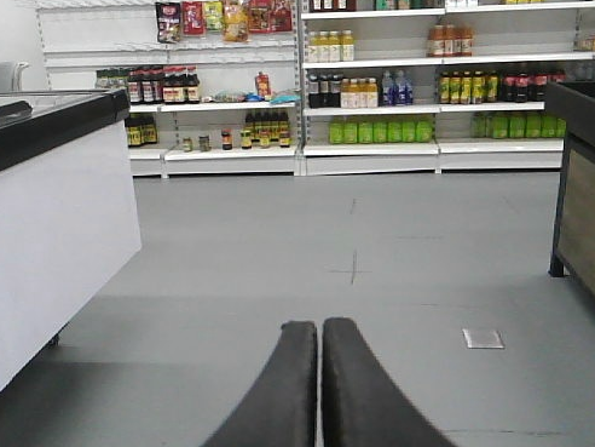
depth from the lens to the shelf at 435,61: 3.758 meters
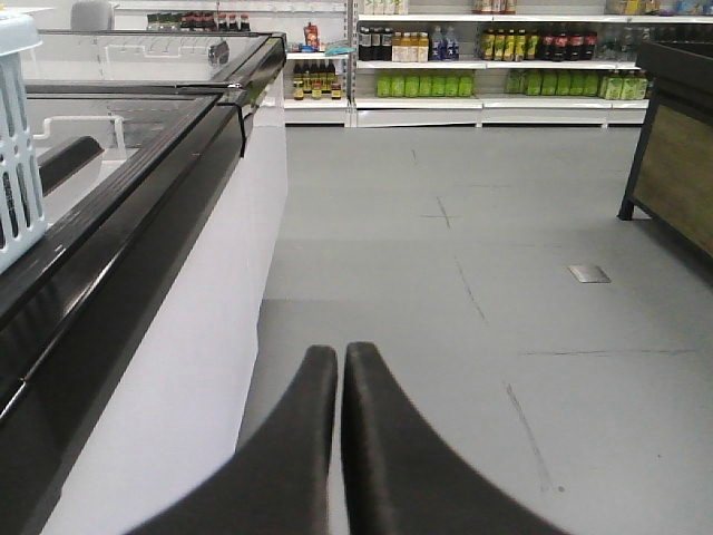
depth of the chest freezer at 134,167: 0.552 meters
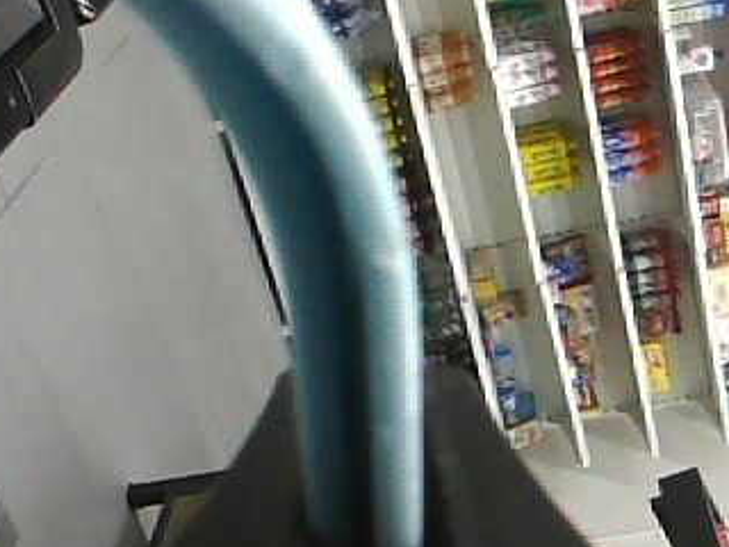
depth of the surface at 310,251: 0.086 meters
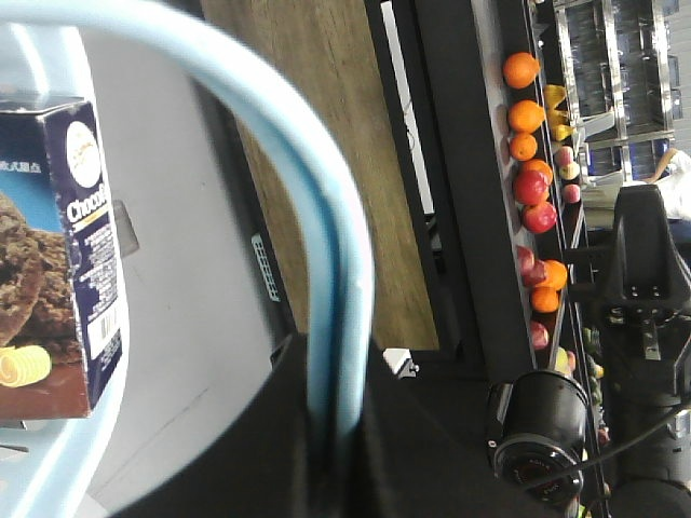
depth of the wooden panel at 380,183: 1.235 meters
